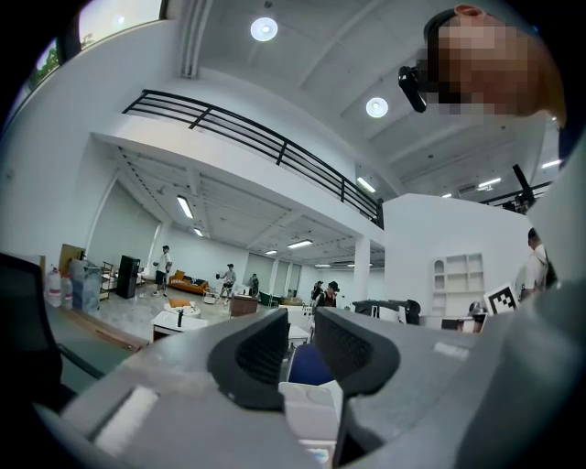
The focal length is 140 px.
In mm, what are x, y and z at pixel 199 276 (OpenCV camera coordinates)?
(-3991, 1526, 4819)

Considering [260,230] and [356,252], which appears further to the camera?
[260,230]

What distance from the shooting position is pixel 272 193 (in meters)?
1.875

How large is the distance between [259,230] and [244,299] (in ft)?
6.687

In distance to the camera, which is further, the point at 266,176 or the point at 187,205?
the point at 187,205

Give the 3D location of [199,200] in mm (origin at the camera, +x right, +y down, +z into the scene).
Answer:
(-2233, -878, 2693)

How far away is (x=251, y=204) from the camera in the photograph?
2.657 meters

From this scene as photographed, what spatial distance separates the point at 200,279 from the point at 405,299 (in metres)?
6.667

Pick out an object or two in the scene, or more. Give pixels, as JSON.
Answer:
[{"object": "box", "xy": [311, 414]}]

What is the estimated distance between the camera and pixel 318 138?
113.46 inches

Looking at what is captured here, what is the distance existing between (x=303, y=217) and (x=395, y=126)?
414.8 centimetres

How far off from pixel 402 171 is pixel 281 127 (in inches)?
195.90

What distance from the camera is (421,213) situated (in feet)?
7.857

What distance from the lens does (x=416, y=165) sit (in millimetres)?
3914

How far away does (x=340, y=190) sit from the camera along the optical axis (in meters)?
2.859

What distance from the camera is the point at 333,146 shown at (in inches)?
123.78

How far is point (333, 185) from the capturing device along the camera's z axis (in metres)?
2.731

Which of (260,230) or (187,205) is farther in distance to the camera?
(260,230)
